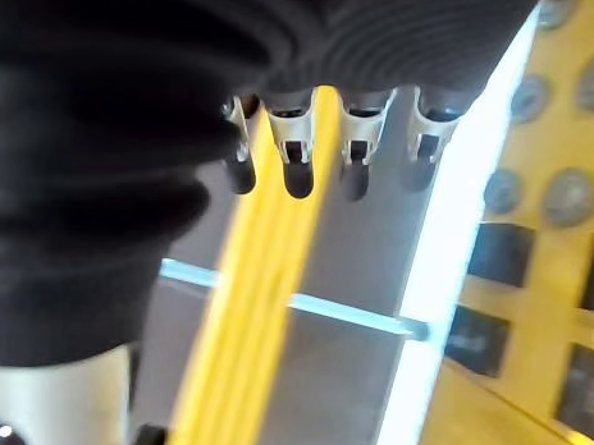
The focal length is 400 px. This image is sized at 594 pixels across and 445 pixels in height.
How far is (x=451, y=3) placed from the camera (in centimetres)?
6.9

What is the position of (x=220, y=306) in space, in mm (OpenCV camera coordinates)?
(-56, 61, 293)

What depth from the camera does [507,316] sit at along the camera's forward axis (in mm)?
614

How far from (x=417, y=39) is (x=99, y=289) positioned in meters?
0.074

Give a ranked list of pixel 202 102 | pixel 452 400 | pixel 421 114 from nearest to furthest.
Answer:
pixel 202 102 → pixel 421 114 → pixel 452 400

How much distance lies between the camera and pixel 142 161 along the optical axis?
0.211 ft

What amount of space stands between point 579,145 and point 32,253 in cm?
72.1

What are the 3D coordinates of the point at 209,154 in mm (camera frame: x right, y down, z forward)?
(-16, -12, 75)

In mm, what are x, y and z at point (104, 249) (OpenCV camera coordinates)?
(-32, 5, 68)

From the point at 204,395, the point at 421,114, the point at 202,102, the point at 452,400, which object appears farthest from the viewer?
the point at 452,400

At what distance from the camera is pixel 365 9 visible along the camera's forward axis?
2.68 inches

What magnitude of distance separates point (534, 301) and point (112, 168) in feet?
2.133

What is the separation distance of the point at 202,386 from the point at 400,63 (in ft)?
0.901

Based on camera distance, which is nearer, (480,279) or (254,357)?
(254,357)

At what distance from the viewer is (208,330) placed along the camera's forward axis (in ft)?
0.969

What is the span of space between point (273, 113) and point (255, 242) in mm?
171

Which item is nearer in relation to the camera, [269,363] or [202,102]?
[202,102]

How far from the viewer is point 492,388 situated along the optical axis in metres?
0.604

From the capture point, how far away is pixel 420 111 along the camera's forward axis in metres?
0.119

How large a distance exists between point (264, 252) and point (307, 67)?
21.6 centimetres

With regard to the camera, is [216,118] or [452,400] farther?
[452,400]

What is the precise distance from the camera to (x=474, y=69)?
8.6 centimetres

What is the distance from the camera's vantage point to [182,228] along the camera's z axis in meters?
0.079
